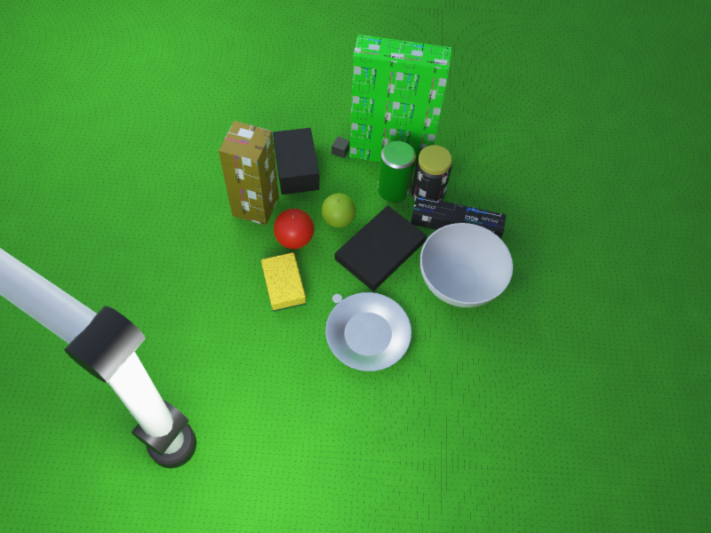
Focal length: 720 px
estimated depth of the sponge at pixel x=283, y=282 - 1.32 meters
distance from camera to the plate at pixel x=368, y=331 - 1.31 meters
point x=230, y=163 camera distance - 1.27 meters
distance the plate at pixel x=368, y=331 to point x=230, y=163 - 0.39 meters
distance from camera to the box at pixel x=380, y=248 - 1.37 meters
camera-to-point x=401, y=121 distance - 1.39 meters
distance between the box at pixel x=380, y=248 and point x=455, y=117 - 0.39 meters
